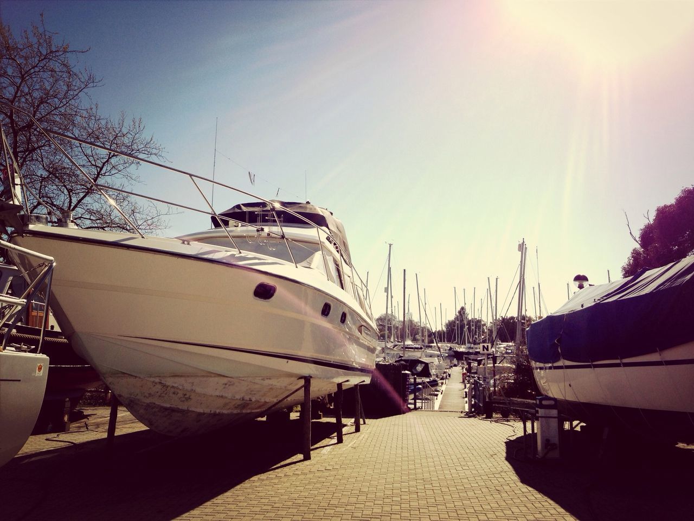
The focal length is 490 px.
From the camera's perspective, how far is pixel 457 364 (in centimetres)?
5762

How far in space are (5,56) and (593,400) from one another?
15.6 metres

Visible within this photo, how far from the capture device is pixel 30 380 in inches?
167

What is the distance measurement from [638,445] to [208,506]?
7.80m

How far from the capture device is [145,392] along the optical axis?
6363 mm

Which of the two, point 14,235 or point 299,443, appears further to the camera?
point 299,443

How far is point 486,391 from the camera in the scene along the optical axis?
48.0 ft

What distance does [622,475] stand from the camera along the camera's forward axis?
6.77 metres

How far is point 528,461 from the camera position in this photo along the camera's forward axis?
766 cm

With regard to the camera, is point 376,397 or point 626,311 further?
point 376,397

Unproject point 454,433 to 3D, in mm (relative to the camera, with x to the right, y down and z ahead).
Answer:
(2389, 3853, 10844)

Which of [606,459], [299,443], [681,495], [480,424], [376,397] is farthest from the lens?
[376,397]

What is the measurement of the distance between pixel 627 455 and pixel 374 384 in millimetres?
8404

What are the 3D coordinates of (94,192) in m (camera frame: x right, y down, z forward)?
(-7.30, -1.97, 14.05)

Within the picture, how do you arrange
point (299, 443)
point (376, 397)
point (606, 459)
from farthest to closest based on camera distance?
point (376, 397), point (299, 443), point (606, 459)

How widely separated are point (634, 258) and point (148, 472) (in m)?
22.6

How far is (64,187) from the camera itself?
1374cm

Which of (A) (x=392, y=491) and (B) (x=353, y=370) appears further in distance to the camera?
(B) (x=353, y=370)

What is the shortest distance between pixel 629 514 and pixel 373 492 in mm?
2732

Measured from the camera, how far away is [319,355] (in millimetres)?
7957

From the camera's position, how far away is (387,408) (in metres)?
15.5

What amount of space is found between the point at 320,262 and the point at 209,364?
320 centimetres

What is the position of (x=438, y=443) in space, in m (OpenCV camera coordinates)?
(1.78, 3.54, 9.39)
